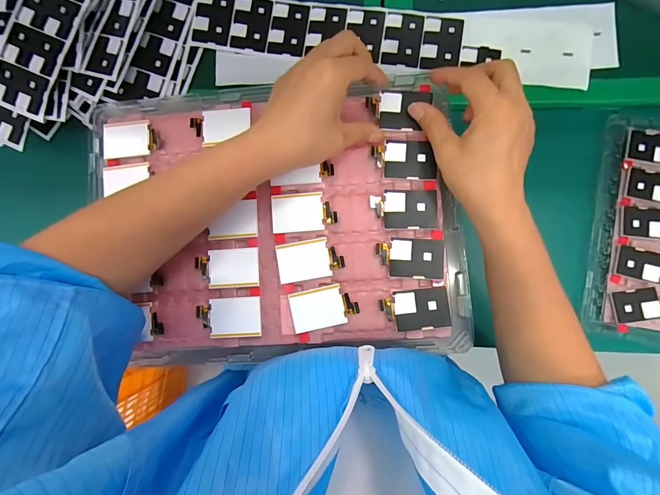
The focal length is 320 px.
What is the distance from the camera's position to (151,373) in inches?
35.84

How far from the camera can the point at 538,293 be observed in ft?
0.85

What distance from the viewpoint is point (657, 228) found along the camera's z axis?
359mm

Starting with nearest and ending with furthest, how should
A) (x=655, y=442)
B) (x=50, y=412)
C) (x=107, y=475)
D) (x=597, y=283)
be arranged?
(x=107, y=475), (x=50, y=412), (x=655, y=442), (x=597, y=283)

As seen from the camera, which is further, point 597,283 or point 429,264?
point 597,283

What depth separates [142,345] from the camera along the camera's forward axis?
11.48 inches

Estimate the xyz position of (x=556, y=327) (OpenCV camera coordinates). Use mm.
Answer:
(186, 65, 265)

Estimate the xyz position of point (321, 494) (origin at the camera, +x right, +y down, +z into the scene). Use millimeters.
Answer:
(-4, 115, 150)

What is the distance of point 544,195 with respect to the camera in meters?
0.39

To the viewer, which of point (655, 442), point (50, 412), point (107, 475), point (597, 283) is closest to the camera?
point (107, 475)

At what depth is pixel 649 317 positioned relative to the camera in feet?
1.15

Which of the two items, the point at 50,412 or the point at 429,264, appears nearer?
the point at 50,412

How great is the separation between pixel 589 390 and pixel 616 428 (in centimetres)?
2.7

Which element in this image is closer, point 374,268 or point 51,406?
point 51,406

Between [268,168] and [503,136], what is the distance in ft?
0.57

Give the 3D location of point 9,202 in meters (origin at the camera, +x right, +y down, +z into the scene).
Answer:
(-0.599, -0.084, 0.604)

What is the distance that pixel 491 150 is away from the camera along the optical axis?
0.24m

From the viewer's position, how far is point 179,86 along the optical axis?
1.371 feet

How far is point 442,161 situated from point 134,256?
0.832 feet

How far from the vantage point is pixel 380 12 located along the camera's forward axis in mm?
401

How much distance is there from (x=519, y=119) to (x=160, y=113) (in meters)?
0.33

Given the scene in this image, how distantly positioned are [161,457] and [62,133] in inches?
18.68

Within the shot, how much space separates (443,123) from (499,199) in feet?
0.27
